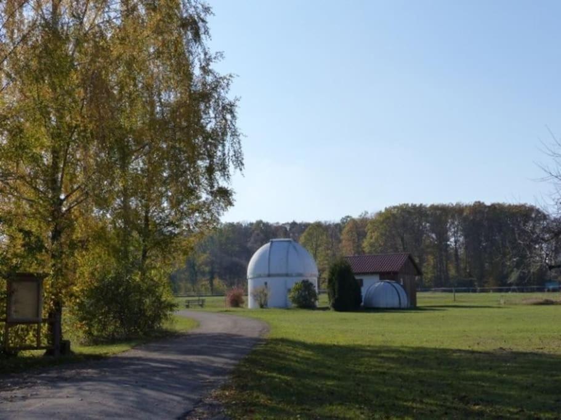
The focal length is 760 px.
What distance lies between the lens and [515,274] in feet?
77.5

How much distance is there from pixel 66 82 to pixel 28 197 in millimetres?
3144

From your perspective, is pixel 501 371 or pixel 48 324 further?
pixel 48 324

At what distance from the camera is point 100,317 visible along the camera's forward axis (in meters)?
28.3

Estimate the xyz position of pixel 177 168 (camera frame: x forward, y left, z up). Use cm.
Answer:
(2202, 299, 121)

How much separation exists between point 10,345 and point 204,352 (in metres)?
5.30

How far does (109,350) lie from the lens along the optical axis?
23594 millimetres

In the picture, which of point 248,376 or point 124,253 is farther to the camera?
point 124,253

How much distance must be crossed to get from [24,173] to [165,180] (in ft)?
13.7

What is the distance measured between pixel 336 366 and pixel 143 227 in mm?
9300

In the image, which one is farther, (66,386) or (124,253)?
(124,253)

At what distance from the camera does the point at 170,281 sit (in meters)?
32.9

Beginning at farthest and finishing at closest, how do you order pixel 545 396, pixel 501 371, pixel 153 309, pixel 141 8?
pixel 153 309
pixel 141 8
pixel 501 371
pixel 545 396

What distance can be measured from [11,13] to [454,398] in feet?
45.8

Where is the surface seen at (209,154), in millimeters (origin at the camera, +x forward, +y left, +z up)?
(23594, 2190, 1733)

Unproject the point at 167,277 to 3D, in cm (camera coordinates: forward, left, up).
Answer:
(3200, 475, -282)

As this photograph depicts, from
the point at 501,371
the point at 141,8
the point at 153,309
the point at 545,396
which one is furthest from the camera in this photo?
the point at 153,309

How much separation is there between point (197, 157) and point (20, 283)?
6.35 m

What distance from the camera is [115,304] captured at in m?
28.5

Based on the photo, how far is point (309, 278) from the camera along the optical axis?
253ft

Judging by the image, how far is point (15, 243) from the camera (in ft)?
61.1

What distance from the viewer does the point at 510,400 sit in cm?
1344

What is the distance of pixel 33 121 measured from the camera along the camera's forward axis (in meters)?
18.4
